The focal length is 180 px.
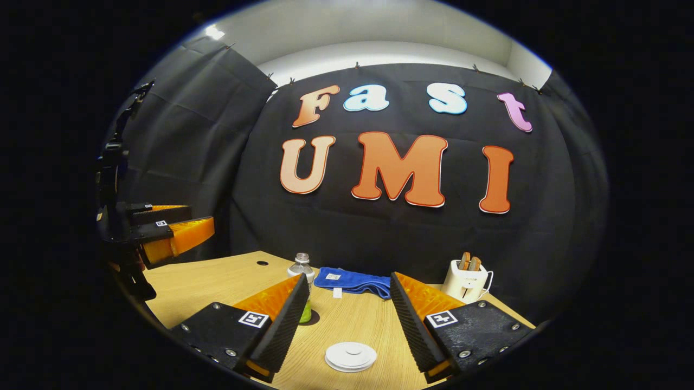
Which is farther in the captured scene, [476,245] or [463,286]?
[476,245]

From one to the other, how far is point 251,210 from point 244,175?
24.8 cm

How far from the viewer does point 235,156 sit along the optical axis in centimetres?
83.0

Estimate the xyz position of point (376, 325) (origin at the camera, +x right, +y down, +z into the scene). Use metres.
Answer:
(0.067, 0.355, 0.315)

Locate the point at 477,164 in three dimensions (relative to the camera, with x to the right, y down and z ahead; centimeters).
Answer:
(46.4, -14.5, 48.2)

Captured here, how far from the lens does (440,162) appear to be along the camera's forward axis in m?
0.533

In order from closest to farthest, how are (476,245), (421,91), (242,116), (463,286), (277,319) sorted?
(277,319) < (463,286) < (476,245) < (421,91) < (242,116)

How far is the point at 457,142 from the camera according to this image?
1.702 feet

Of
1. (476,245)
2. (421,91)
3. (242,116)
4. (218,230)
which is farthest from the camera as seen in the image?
(242,116)

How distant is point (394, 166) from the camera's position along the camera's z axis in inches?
23.15

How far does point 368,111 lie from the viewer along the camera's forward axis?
67.6 cm

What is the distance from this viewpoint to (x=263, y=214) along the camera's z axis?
30.42 inches

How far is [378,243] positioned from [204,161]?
939 mm

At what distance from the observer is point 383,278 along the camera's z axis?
1.881 feet

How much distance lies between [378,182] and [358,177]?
79 millimetres

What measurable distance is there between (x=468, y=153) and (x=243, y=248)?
118.4 cm

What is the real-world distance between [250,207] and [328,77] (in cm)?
101.1

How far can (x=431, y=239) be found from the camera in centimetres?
53.5

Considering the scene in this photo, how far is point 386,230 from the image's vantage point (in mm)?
588

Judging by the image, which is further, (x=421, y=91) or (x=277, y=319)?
(x=421, y=91)

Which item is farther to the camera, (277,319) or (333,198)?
(333,198)

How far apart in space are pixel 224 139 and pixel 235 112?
0.725ft

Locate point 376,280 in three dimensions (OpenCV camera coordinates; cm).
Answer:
(9.5, 31.7, 53.4)
